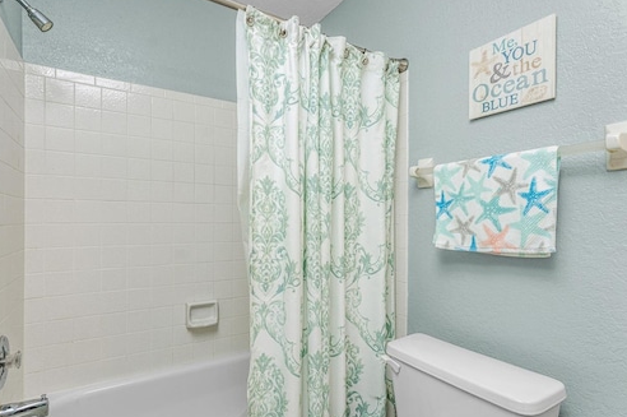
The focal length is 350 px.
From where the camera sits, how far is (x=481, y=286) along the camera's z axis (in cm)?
124

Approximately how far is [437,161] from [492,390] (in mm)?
819

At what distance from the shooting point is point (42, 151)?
148 cm

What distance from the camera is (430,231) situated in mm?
1428

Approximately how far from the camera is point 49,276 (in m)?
1.47

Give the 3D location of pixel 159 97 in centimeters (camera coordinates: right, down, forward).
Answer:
(-78, -56, 175)

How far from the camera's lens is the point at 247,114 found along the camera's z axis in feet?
3.96

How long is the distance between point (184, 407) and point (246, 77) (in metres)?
1.61

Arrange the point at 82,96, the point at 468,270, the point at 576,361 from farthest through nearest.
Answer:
the point at 82,96 > the point at 468,270 > the point at 576,361

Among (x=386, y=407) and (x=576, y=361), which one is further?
(x=386, y=407)

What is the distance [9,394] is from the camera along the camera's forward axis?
1.22 metres

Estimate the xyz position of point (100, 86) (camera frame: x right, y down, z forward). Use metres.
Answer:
(-1.00, -0.57, 1.61)

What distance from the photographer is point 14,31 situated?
1.37 m

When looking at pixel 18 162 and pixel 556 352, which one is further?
pixel 18 162

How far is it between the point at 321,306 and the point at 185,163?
3.51 feet

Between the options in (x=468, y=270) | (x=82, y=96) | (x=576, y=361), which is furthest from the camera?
(x=82, y=96)

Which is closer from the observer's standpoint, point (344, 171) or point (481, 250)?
point (481, 250)

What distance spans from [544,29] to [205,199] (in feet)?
5.13

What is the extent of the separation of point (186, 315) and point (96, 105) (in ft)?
3.63

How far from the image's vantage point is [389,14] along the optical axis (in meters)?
1.63

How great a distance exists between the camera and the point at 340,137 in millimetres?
1367

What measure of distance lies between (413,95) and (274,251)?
0.89 m

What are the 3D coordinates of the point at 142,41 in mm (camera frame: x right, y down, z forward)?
(-863, -836, 1739)
